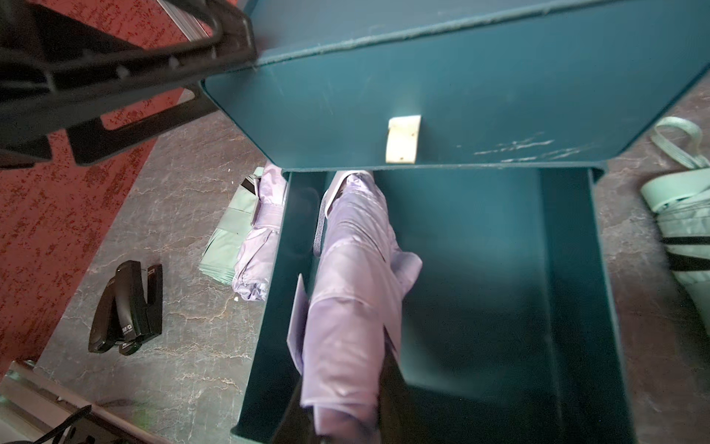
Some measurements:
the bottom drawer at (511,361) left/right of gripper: right
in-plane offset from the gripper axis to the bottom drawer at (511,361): right: 104 millimetres, then down: 63 millimetres
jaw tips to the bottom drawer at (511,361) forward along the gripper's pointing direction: 44 millimetres
